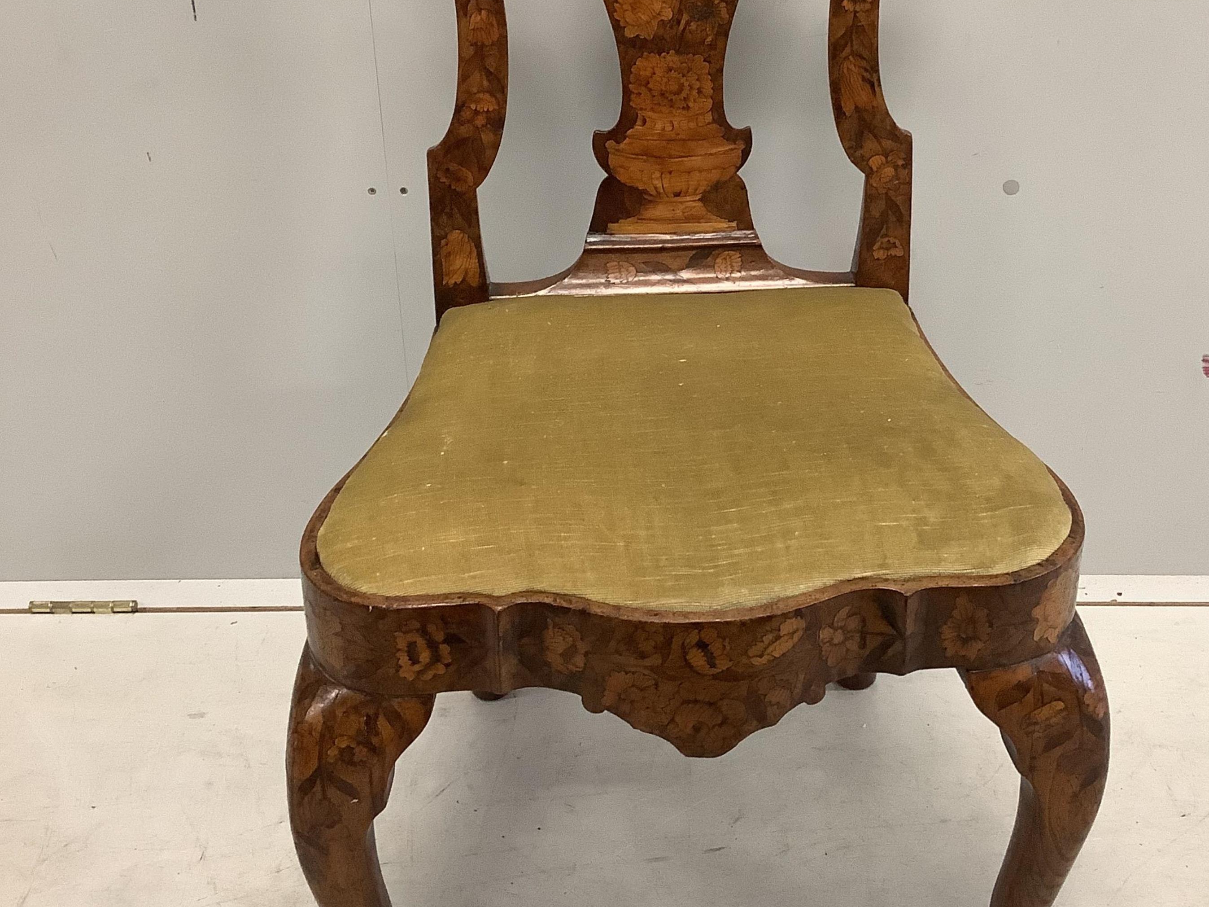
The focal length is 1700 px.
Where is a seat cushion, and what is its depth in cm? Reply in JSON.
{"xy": [687, 458], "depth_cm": 111.7}
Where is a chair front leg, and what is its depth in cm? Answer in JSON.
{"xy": [353, 875], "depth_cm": 111.5}
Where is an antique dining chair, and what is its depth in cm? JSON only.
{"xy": [686, 353], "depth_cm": 126.4}
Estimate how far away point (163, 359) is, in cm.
172.6
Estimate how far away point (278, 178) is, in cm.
164.9
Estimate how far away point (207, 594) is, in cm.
180.9
